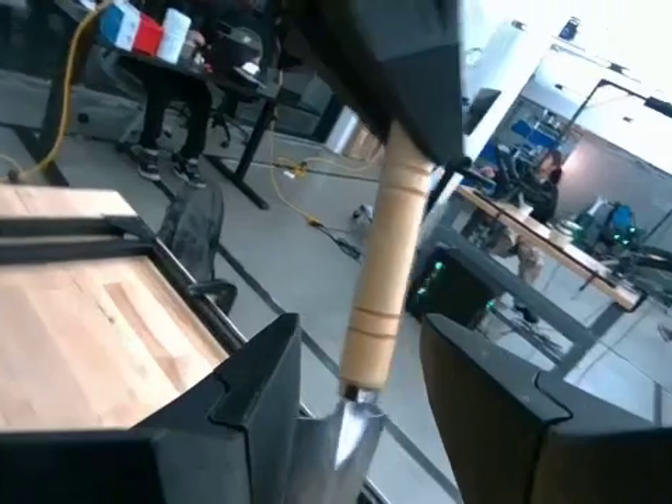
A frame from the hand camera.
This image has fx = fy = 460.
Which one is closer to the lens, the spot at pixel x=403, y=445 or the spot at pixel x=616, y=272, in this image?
spot at pixel x=403, y=445
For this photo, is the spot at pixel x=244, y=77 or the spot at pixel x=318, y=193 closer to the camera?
spot at pixel x=244, y=77
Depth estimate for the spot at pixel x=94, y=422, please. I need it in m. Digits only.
0.4
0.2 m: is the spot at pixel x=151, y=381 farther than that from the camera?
yep
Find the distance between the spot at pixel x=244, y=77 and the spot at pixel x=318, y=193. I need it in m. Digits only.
1.6
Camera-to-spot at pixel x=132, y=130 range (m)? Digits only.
3.2
